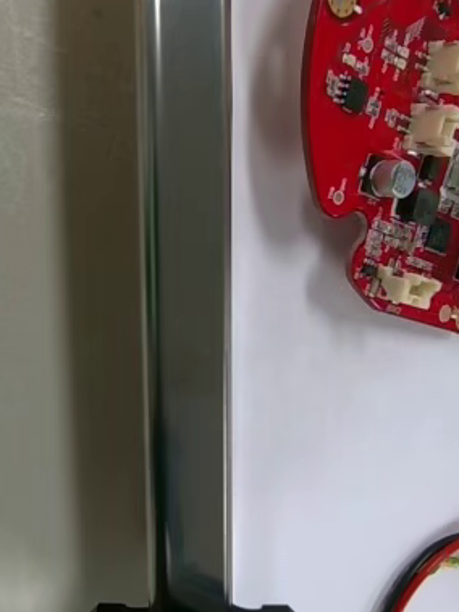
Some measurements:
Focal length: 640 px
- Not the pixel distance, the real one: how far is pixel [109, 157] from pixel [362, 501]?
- I'd say 3.6 inches.
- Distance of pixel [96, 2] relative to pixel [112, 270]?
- roughly 1.7 inches
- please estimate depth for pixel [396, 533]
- About 5.8 inches.
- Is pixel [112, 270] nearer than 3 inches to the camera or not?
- No
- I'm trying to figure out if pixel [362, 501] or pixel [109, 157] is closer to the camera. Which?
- Pixel [109, 157], by the look of it.
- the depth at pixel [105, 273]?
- It's about 4.2 inches away.
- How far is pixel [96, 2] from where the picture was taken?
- Estimated at 3.9 inches.
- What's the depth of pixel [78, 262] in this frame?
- The depth is 4.1 inches.
